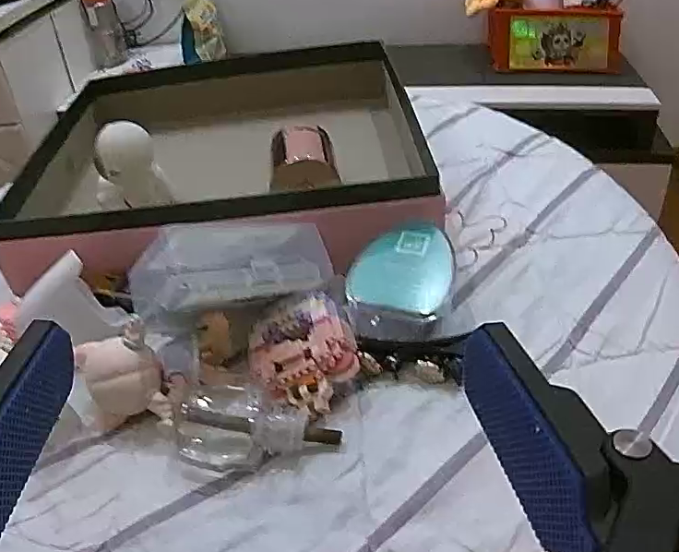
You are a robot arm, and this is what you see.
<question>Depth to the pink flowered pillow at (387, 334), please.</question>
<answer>I'd need a view that shows the pink flowered pillow, and this one doesn't.</answer>
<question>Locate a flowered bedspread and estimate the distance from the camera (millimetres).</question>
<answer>I'd need a view that shows the flowered bedspread, and this one doesn't.</answer>
<question>Find the pink black-rimmed box. Give the pixel, then the depth in millimetres.</question>
<answer>(221, 138), 474 mm</answer>
